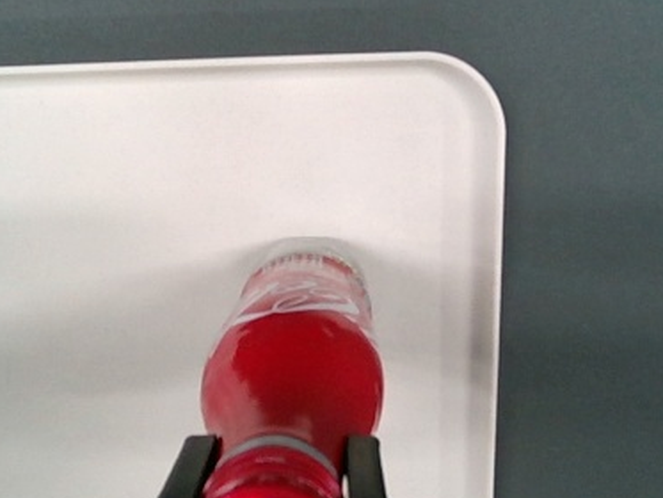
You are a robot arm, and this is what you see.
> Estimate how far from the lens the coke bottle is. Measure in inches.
6.5 inches.
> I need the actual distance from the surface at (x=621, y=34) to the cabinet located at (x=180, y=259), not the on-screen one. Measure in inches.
Not found.
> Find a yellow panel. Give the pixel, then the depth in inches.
Yellow panel not visible.
